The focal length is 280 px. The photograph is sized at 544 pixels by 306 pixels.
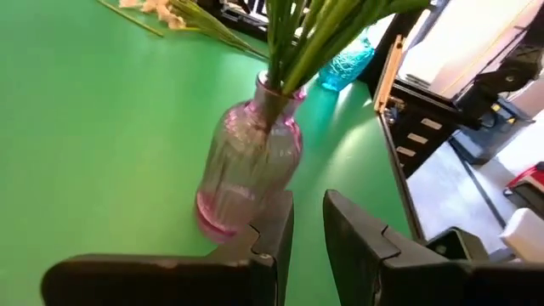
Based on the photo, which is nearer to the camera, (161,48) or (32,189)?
(32,189)

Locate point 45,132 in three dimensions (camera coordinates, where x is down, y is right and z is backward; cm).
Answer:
(-2.0, -19.9, -23.6)

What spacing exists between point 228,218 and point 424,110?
1.956ft

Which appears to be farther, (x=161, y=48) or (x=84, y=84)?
(x=161, y=48)

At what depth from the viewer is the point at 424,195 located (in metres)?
2.159

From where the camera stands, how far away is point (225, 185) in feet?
0.561

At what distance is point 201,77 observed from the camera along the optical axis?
0.393m

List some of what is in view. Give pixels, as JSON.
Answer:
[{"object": "blue glass vase", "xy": [348, 62]}]

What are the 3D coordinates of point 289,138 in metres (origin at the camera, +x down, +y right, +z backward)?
(-0.010, 0.008, -0.154)

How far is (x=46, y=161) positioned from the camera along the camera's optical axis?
0.217 metres

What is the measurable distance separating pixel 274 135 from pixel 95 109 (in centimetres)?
22.3

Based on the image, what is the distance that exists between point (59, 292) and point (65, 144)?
250 mm

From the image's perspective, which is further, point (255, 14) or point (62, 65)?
point (255, 14)

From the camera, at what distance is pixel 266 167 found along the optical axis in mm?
155

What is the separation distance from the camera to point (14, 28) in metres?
0.324

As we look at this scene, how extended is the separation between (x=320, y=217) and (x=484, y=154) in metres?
3.594

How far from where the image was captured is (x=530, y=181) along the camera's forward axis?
262.0 cm

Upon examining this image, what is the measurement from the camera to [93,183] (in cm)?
21.7
